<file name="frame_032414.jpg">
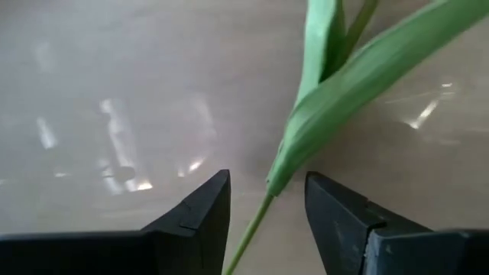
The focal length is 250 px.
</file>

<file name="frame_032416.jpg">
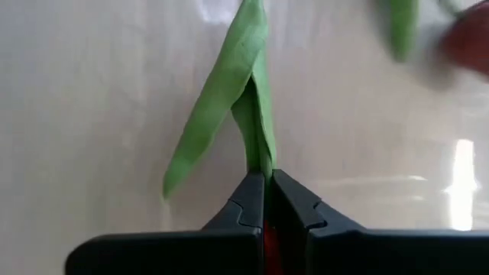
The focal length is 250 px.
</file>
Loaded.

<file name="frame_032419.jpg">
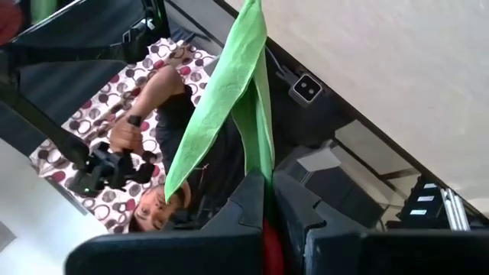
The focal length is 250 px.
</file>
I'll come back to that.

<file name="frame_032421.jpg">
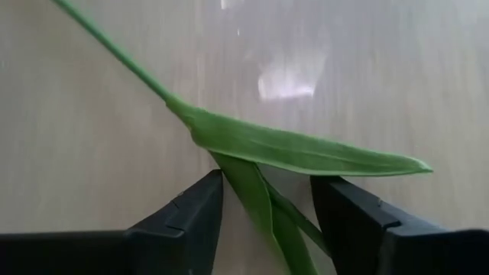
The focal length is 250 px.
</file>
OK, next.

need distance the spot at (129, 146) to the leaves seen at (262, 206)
6.3 cm
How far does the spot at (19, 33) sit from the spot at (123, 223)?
10.9 cm
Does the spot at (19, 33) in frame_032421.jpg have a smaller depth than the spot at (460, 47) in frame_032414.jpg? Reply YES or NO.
NO
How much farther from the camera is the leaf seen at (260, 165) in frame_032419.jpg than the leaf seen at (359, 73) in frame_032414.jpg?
2.9 cm
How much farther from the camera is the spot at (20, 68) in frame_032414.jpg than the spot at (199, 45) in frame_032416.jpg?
5.3 cm
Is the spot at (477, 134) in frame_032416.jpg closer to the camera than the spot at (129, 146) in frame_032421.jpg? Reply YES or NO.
NO
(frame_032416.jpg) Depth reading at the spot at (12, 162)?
10.0 cm
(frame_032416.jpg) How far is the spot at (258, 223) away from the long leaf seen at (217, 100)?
6.0 cm
